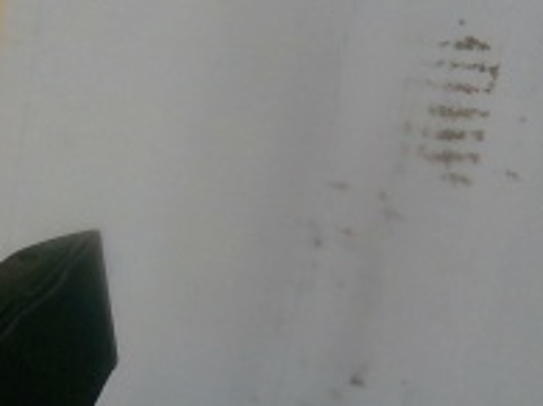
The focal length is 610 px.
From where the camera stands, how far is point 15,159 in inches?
14.45

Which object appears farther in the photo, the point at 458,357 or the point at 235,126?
the point at 235,126

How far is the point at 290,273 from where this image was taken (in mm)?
321

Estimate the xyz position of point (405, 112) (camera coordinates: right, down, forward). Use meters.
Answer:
(0.068, -0.045, 0.303)

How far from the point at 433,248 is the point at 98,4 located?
227 mm

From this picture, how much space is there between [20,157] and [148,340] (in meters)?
0.131

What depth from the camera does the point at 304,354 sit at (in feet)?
1.048

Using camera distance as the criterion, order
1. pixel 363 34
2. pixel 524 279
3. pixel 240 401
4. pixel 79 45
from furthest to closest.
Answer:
pixel 79 45
pixel 240 401
pixel 363 34
pixel 524 279

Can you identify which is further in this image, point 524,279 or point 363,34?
point 363,34

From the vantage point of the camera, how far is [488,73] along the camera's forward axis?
29.1cm

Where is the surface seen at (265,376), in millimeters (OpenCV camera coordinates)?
(-3, 95, 326)

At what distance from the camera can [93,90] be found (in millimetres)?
352

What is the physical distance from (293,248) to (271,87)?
8.6 cm

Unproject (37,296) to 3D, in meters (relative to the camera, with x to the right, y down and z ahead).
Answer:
(-0.029, 0.012, 0.076)

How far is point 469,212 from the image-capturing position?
29.5 centimetres

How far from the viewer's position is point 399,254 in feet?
0.999

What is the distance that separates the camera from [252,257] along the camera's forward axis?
32.7cm

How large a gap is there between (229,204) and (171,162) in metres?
0.040

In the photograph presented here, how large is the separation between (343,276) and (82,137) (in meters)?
0.168

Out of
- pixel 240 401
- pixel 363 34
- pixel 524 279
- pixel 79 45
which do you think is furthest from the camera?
pixel 79 45

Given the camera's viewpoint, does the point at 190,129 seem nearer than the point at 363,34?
No

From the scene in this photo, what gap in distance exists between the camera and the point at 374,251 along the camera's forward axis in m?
0.308

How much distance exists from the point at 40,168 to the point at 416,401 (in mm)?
248
